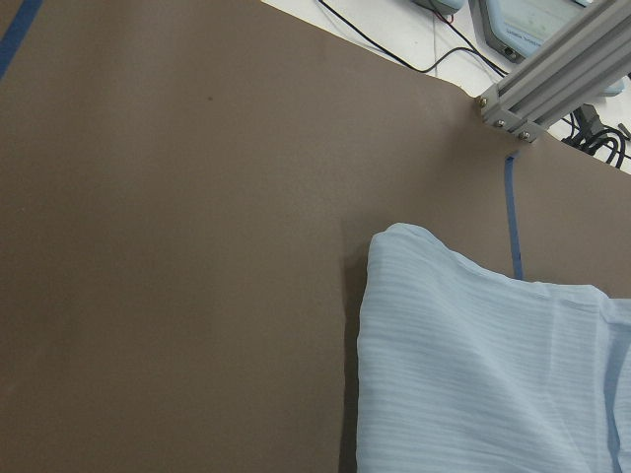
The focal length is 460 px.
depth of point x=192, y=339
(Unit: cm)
25 cm
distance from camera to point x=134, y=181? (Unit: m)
0.27 m
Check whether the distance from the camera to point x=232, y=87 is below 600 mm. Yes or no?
Yes
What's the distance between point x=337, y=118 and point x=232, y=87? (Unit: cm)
9 cm
